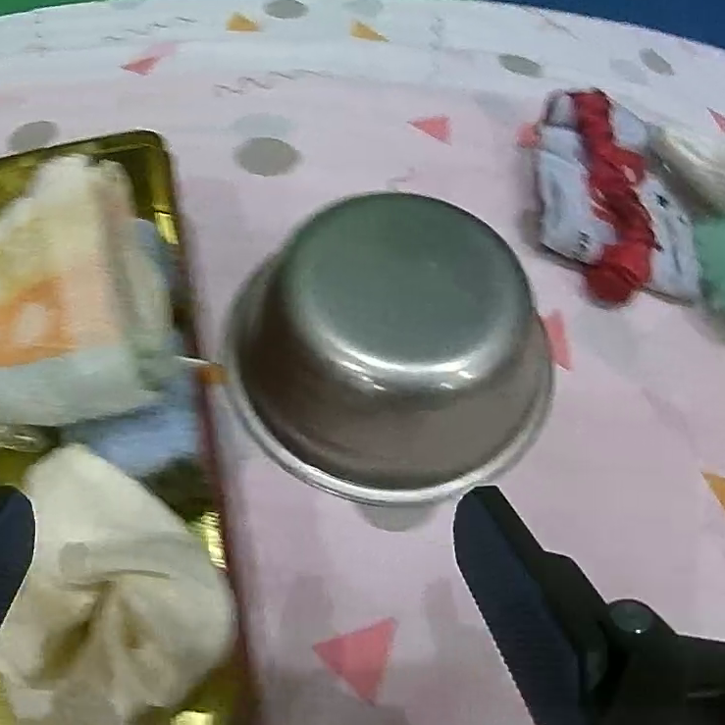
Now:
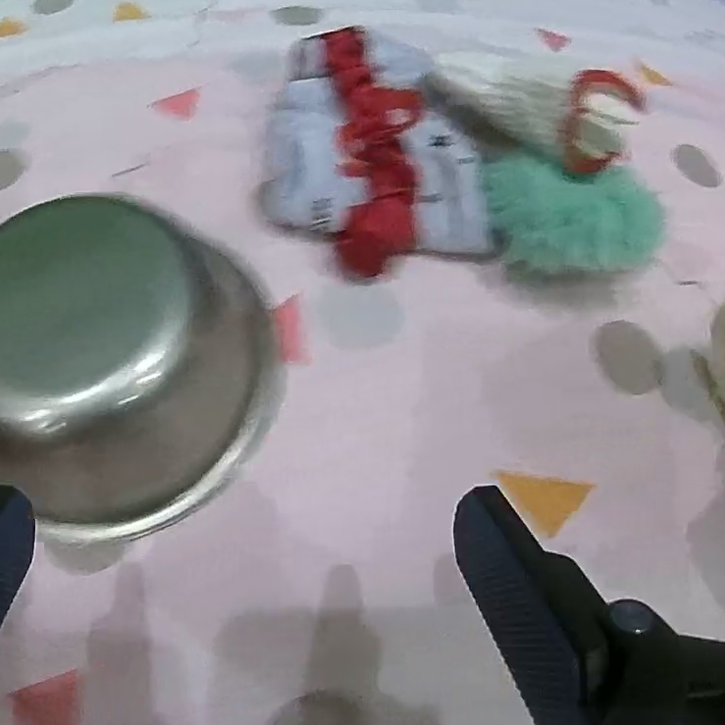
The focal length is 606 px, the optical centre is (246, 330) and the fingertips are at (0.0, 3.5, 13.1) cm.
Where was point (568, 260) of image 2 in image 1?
out of view
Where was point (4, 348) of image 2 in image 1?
[362, 316]
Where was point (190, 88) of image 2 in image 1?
[441, 115]
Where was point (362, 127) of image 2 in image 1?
[606, 177]
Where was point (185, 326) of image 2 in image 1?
[515, 325]
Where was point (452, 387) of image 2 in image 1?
[673, 403]
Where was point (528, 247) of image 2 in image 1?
out of view
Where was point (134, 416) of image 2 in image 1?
[462, 394]
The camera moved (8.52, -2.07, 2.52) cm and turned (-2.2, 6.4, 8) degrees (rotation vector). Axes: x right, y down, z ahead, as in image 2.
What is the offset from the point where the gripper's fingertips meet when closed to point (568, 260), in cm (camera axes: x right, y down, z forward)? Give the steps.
Match in image 1: out of view, so can't triangulate
Depth by eye: about 19.5 cm
Right of the camera: about 11.6 cm
Down from the camera: about -2.5 cm
Offset = (right, down, depth) - fingertips = (11.6, -2.5, 19.5) - (0.0, 3.5, 13.1) = (11.6, -6.0, 6.4) cm
Between the fingers? no
